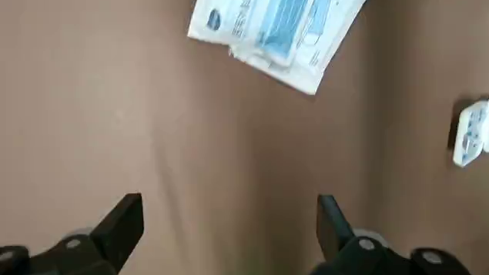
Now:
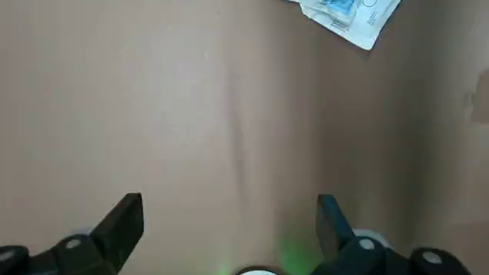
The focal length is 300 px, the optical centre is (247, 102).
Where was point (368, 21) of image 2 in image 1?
[310, 62]
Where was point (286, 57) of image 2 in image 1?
[219, 107]
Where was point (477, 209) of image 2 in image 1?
[431, 238]
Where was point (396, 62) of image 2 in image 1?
[343, 103]
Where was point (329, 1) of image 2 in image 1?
[263, 43]
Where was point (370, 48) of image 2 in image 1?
[314, 91]
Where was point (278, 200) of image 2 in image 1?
[225, 261]
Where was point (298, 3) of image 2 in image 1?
[226, 46]
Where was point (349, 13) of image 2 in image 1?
[287, 55]
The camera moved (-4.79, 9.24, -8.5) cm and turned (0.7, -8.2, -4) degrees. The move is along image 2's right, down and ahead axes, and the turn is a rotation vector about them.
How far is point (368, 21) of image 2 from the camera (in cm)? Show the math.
In image 1: (310, 62)
Lens distortion: small
Corrected for the turn = (310, 62) rotated by (-0.7, 8.2, 4) degrees = (359, 70)
Shift in y = 70 - 21 = 49 px
Pixels from centre = 70 - 102 = -32 px
Depth = (focal length * move down - pixels from centre * move ahead) / shift = (300 * 9.24 - (-32) * (-8.5)) / 49 = (2772 - 272) / 49 = 2500 / 49 = 51.0 cm
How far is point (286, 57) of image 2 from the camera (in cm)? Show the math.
In image 1: (219, 107)
Lens distortion: small
Corrected for the turn = (219, 107) rotated by (-0.7, 8.2, 4) degrees = (262, 110)
Shift in y = 110 - 57 = 53 px
Pixels from centre = 110 - 102 = 8 px
Depth = (focal length * move down - pixels from centre * move ahead) / shift = (300 * 9.24 - 8 * (-8.5)) / 53 = (2772 - (-68)) / 53 = 2840 / 53 = 53.6 cm
